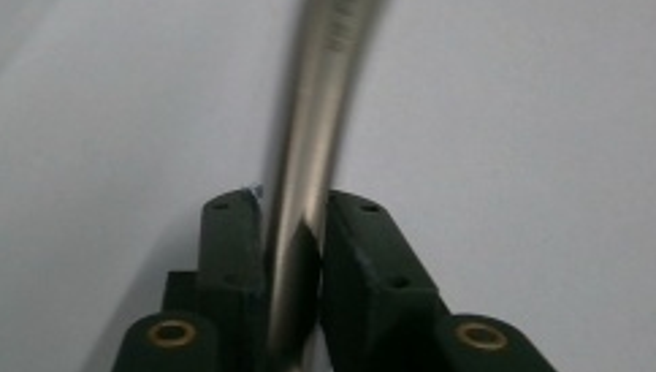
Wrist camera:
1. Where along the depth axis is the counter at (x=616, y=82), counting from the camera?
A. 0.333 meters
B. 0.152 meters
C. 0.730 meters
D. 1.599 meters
B.
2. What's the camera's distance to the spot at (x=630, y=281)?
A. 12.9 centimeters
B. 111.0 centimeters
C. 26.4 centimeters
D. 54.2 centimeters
A.
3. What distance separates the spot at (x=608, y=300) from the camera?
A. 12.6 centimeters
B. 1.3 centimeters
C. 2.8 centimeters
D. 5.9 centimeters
A.
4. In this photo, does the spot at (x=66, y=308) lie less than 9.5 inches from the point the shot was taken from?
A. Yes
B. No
A.
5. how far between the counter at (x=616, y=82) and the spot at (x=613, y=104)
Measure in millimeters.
7 millimeters
